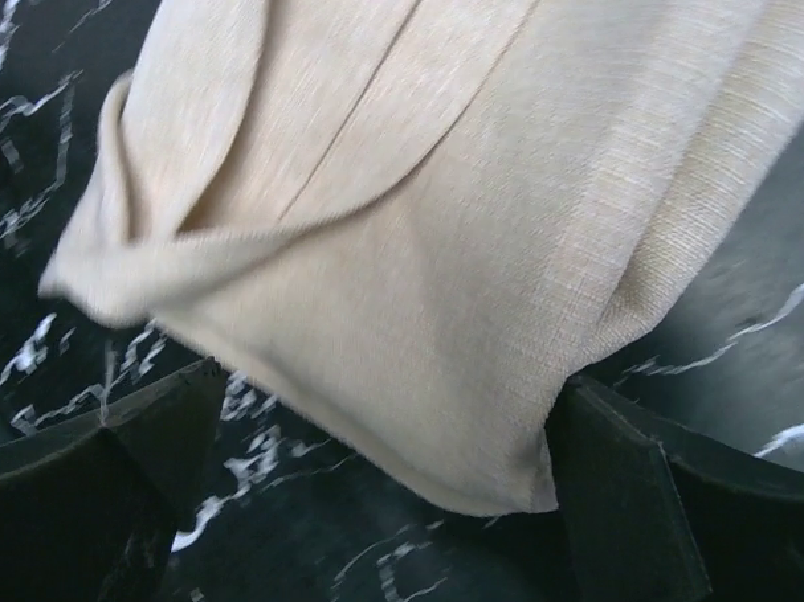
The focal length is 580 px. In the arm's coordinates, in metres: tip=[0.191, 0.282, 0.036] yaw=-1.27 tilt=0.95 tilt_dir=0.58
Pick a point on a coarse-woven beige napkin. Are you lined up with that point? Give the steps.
Coarse-woven beige napkin: pixel (428, 176)
Where the gripper would land if it went straight down: (386, 373)
Error right in the picture ≈ 0.011 m
Error up in the picture ≈ 0.053 m
Picture right, in the arm's axes = (cos(yaw), sin(yaw)) = (cos(-1.27), sin(-1.27)) = (0.296, -0.955)
Picture up, in the arm's axes = (-sin(yaw), cos(yaw)) = (0.955, 0.296)
Move = error right × picture right + error up × picture up = 0.011 × (0.296, -0.955) + 0.053 × (0.955, 0.296) = (0.054, 0.005) m
New position = tip + move = (0.191, 0.282) + (0.054, 0.005) = (0.245, 0.287) m
Length of the move = √(0.054² + 0.005²) = 0.054 m
Lined up (within 0.02 m)? 0.054 ≥ 0.02, so no
